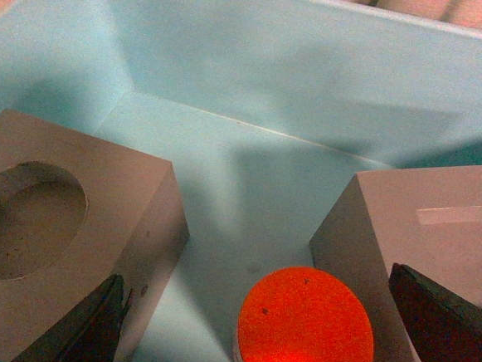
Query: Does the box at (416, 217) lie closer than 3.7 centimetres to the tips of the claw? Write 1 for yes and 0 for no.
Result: 0
